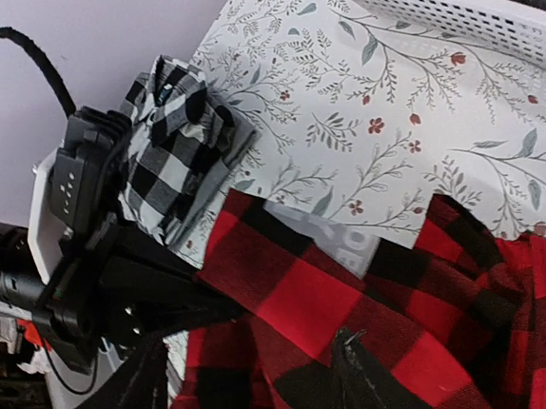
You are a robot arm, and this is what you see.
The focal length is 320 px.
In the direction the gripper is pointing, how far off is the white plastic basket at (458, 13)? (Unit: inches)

6.1

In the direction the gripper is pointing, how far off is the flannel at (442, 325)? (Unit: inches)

1.5

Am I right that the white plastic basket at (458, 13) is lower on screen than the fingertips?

no

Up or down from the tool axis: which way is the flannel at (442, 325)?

down

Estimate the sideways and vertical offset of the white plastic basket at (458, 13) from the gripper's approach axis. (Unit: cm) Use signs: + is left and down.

-15.9, -12.1

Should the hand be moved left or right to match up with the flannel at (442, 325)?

right

